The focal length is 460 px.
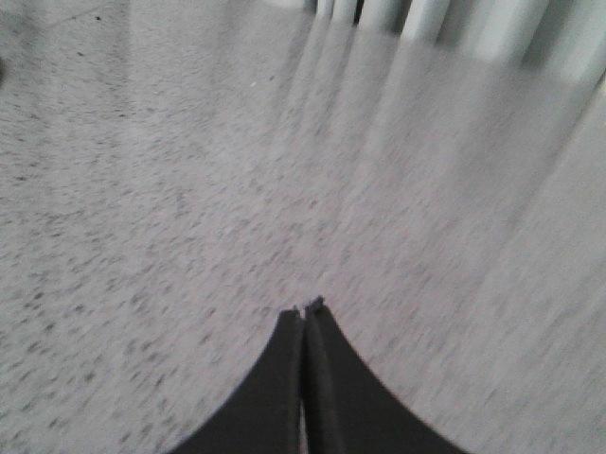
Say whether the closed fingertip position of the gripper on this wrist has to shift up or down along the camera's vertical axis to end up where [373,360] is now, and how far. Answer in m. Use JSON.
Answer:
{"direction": "down", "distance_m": 0.022}

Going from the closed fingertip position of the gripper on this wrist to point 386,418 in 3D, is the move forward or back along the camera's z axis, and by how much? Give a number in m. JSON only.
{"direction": "back", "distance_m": 0.049}

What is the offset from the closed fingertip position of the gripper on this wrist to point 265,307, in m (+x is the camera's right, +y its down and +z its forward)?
(-0.017, 0.004, 0.067)

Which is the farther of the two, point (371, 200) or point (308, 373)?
point (371, 200)

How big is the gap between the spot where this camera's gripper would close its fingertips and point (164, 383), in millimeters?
60

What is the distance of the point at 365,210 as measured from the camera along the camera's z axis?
10.08 inches

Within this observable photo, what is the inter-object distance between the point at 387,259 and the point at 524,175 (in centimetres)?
16.9

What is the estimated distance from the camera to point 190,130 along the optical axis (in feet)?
0.944

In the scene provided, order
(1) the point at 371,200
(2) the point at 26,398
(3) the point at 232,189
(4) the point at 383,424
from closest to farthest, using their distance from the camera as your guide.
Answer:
(4) the point at 383,424 < (2) the point at 26,398 < (3) the point at 232,189 < (1) the point at 371,200

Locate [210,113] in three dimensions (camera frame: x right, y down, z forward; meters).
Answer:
(-0.065, -0.070, 0.313)

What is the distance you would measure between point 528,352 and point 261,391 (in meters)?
0.157

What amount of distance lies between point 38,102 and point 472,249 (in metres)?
0.262

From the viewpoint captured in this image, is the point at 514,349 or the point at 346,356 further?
the point at 514,349

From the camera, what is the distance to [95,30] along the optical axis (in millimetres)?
392

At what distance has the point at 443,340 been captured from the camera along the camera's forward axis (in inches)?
7.47

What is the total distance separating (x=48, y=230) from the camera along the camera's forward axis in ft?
0.635

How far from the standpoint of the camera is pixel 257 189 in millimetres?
250

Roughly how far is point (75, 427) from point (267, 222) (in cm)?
12.1

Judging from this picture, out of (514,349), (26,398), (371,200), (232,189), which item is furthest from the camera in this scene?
(371,200)

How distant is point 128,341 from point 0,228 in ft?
0.260

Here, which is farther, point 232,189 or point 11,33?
point 11,33

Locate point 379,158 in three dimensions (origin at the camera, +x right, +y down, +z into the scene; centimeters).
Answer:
(4.9, -4.0, 31.2)

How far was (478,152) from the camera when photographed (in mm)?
352

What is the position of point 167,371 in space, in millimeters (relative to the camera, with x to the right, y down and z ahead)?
(-46, 51, 153)

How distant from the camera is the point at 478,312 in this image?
0.208m

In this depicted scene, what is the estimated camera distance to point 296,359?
0.088m

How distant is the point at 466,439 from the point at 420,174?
181 mm
